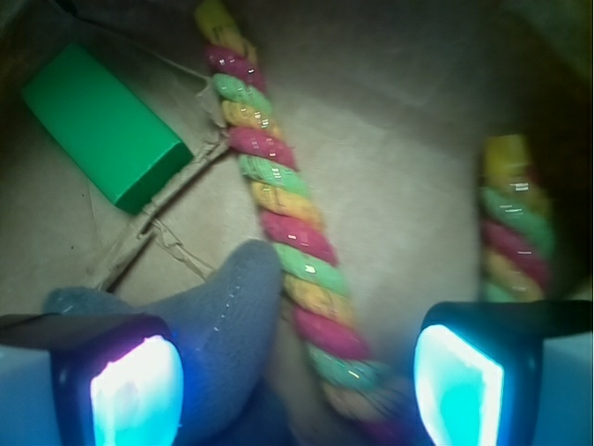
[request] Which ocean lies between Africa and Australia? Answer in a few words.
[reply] The Indian Ocean
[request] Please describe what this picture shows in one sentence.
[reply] Two gripper fingers with bright glare on them are above a brown, creased paper-like surface holding a green box, a soft blue-gray fuzzy item and two twisted multicoloured sticks.
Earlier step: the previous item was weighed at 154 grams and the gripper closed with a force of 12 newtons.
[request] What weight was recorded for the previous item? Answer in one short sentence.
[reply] The previous item weighed 154 grams.
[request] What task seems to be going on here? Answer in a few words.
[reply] Reaching to pick up an object
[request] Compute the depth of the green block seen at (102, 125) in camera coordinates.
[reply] 9.7 cm
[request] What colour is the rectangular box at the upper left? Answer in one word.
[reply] Green
